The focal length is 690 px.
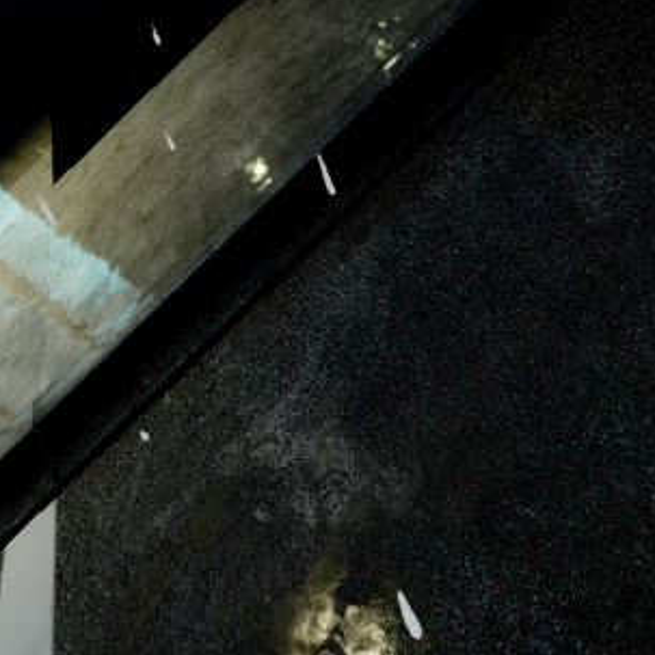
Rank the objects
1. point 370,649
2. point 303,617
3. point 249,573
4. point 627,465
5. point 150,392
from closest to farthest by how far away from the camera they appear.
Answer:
point 627,465, point 370,649, point 303,617, point 249,573, point 150,392

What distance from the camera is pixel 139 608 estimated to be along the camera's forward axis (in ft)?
11.4

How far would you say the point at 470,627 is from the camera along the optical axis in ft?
8.03

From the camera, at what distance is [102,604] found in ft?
12.0

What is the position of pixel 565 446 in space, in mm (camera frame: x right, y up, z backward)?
(802, -377, -2571)

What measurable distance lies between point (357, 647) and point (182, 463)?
62.2 inches

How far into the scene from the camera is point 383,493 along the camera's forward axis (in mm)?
2949

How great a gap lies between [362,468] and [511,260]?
3.70ft

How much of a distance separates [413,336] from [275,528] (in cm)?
104

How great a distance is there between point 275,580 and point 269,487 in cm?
44

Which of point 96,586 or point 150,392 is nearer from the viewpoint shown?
point 96,586

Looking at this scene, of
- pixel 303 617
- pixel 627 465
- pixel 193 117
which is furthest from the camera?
pixel 193 117

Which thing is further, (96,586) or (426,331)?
(96,586)

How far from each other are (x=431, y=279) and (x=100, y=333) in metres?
2.63

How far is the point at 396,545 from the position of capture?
9.13ft

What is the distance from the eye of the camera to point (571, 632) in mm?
2256

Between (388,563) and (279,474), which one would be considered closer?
(388,563)

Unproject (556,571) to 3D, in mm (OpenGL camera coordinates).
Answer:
(687, -713, -2371)

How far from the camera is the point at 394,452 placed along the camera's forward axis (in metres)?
3.03

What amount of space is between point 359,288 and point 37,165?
883cm

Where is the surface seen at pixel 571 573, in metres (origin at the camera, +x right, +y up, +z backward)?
(0.72, -0.71, -2.34)

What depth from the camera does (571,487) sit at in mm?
2479

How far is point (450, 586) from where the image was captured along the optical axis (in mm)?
2564
